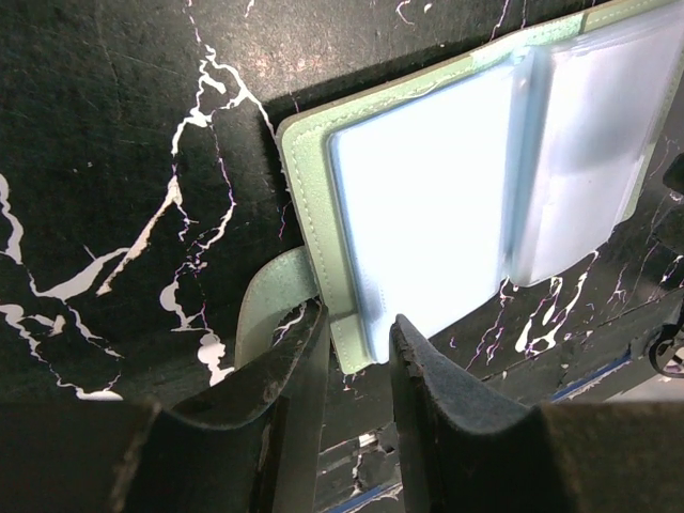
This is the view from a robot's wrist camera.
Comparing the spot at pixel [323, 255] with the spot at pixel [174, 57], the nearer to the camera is the spot at pixel [174, 57].
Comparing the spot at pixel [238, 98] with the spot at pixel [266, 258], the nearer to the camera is the spot at pixel [238, 98].
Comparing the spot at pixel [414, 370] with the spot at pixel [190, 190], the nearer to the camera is the spot at pixel [414, 370].
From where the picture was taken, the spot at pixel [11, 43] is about 8 cm away.
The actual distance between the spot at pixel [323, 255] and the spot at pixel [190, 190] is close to 4 cm.
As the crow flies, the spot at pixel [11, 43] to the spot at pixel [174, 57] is 3 cm.
